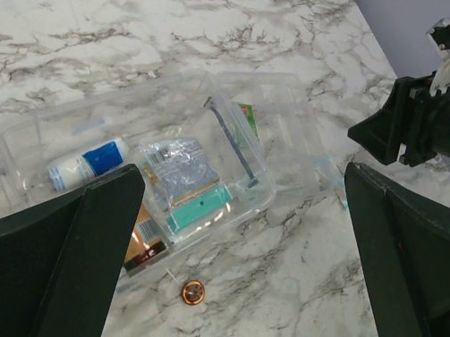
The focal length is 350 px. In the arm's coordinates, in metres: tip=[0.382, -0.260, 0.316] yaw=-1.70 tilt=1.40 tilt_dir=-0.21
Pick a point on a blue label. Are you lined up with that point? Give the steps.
Blue label: at (102, 158)
Spot straight below the gripper: (140, 257)
Offset right in the picture ≈ -0.054 m
Offset up in the picture ≈ 0.101 m
Picture right, in the arm's axes = (cos(yaw), sin(yaw)) = (cos(-1.70), sin(-1.70)) = (-0.129, -0.992)
Picture up, in the arm's axes = (-sin(yaw), cos(yaw)) = (0.992, -0.129)
Move = offset right · picture right + offset up · picture up = -0.054 · (-0.129, -0.992) + 0.101 · (0.992, -0.129) = (0.107, 0.041) m
Goal = tip + move = (0.382, -0.260) + (0.107, 0.041) = (0.489, -0.219) m
Length of the move = √(0.107² + 0.041²) = 0.115 m
Lined up (within 0.02 m)? 0.115 ≥ 0.02, so no
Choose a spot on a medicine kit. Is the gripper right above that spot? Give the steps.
Medicine kit: at (258, 153)
Spot straight below the gripper: (140, 257)
Offset right in the picture ≈ 0.093 m
Offset up in the picture ≈ 0.101 m
Picture right, in the arm's axes = (cos(yaw), sin(yaw)) = (cos(-1.70), sin(-1.70)) = (-0.129, -0.992)
Picture up, in the arm's axes = (-sin(yaw), cos(yaw)) = (0.992, -0.129)
Move = offset right · picture right + offset up · picture up = 0.093 · (-0.129, -0.992) + 0.101 · (0.992, -0.129) = (0.088, -0.105) m
Goal = tip + move = (0.382, -0.260) + (0.088, -0.105) = (0.470, -0.365) m
Length of the move = √(0.088² + (-0.105)²) = 0.137 m
Lined up (within 0.02 m)? 0.137 ≥ 0.02, so no
